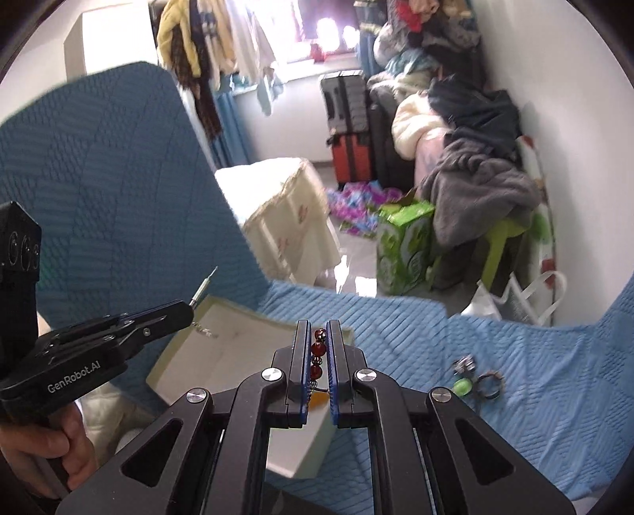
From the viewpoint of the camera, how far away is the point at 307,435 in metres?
0.264

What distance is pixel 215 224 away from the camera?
1.224ft

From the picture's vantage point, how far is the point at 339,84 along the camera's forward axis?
3.708 ft

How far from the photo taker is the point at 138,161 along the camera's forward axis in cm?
24.0

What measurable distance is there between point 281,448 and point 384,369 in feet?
0.610

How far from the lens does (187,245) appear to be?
12.93 inches

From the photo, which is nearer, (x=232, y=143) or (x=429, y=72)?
(x=429, y=72)

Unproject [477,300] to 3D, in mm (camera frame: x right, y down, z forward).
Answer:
(428, 96, 532)

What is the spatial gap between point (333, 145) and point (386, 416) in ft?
5.206

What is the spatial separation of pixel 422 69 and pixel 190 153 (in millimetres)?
1284

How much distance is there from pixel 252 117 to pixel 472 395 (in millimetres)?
2507

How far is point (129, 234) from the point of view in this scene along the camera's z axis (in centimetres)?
24.3

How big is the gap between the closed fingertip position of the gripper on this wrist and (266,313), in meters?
0.344

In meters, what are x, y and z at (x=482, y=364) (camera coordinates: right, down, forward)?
(0.252, 0.150, 0.278)

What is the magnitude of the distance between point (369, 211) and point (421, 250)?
0.550m

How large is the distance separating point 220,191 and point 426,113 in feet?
3.076

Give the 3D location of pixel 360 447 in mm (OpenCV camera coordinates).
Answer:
(58, 232, 240)

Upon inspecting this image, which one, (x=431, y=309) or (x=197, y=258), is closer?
(x=197, y=258)

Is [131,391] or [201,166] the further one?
[201,166]

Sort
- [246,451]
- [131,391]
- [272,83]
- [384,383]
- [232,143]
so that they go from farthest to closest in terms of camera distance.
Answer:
[232,143], [272,83], [131,391], [384,383], [246,451]

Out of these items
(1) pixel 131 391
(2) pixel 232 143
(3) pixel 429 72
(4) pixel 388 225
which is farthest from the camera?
(2) pixel 232 143

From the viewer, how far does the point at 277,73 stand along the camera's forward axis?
118.8 cm

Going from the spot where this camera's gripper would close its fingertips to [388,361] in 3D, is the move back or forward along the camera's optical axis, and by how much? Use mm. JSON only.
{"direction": "forward", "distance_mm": 199}

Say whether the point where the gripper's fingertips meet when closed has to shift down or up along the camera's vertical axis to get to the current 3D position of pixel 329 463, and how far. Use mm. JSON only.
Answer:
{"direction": "down", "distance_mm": 215}

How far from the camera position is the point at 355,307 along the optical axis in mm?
422

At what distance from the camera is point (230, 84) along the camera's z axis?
130.9cm

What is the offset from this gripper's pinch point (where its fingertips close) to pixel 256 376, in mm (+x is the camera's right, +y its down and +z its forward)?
(-21, 2, -53)
